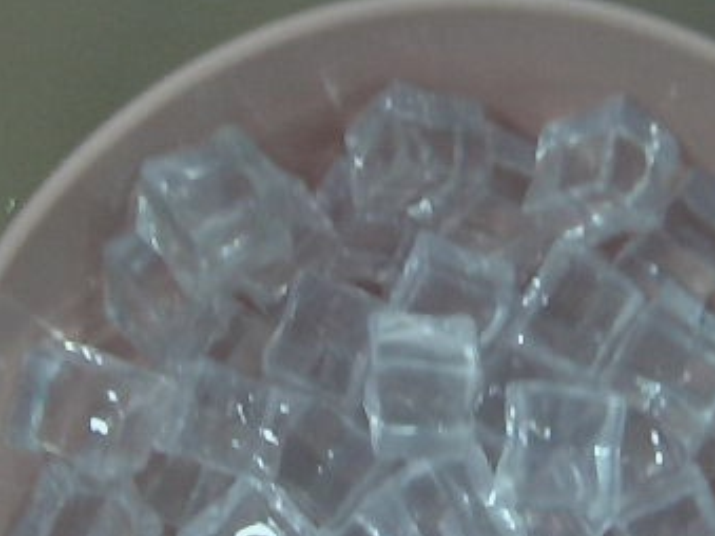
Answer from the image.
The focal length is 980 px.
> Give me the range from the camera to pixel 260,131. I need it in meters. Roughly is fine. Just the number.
0.19
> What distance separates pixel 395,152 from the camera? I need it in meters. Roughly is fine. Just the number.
0.20
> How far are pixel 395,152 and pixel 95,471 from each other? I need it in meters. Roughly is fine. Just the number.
0.09
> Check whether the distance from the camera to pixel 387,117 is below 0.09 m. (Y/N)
N.
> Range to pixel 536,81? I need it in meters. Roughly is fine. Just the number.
0.20
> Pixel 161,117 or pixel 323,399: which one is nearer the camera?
pixel 161,117
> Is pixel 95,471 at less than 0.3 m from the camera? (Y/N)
Y.
